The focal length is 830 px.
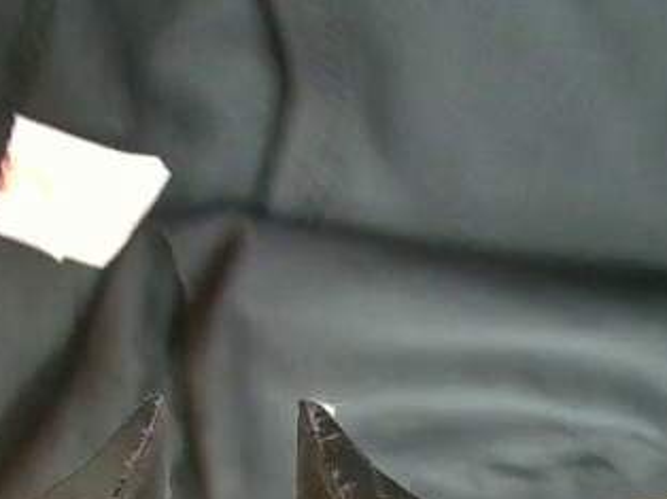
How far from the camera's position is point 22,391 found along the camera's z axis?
7.30 inches

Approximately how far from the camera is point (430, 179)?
0.20m

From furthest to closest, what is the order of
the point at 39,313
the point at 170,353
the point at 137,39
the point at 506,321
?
the point at 506,321 > the point at 170,353 > the point at 39,313 > the point at 137,39

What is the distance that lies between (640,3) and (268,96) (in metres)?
0.08

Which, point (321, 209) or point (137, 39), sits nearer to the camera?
point (137, 39)

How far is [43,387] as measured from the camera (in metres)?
0.19

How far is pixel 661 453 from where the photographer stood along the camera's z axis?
1.023 feet

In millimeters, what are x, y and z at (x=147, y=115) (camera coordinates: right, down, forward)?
(-36, -26, 159)

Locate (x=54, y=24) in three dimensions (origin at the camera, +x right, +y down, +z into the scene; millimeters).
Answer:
(-49, -39, 142)

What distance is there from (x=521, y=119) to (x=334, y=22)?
55 millimetres

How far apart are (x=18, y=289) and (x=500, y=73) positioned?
0.11 metres

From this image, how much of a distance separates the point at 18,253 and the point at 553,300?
0.477ft

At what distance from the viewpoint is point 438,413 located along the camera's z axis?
249mm

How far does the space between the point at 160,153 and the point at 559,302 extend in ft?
0.42

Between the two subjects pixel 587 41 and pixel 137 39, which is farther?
pixel 587 41

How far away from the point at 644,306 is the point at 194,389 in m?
0.14

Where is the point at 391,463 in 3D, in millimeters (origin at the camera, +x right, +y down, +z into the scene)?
(18, 66, 254)

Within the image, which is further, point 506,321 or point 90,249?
point 506,321

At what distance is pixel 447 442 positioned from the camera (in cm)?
25.9

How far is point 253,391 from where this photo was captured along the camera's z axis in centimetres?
21.4

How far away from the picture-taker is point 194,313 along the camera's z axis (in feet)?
0.63

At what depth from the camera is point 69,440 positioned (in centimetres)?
19.7

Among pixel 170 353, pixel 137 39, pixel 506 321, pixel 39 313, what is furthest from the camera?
pixel 506 321
